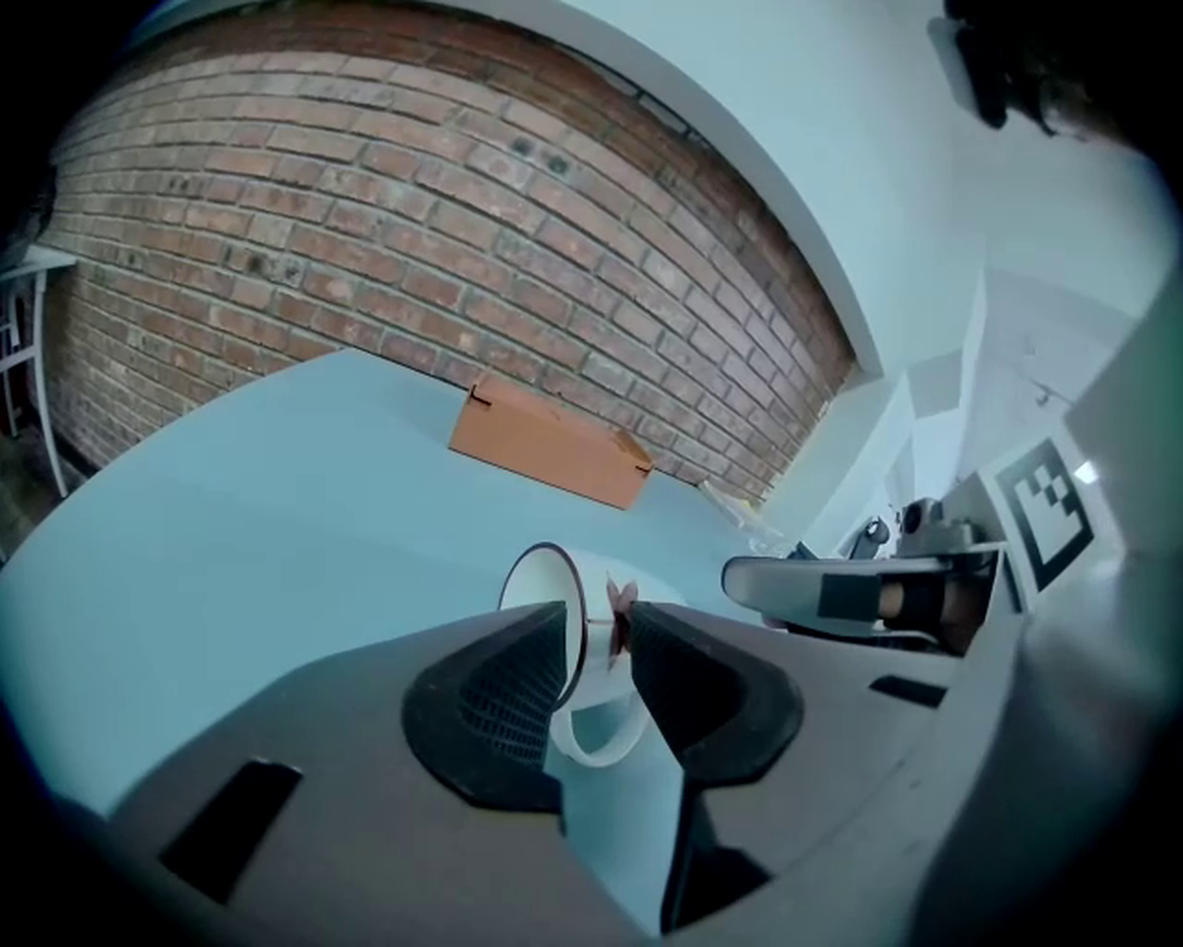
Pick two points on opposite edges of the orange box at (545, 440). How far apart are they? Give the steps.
Actual size ~ 23.1 cm
Endpoints: (462, 408), (643, 478)
Apparent size = sqrt((643 - 462)**2 + (478 - 408)**2) = 194 px
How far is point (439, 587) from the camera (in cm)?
15.2
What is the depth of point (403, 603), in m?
0.130
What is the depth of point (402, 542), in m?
0.161
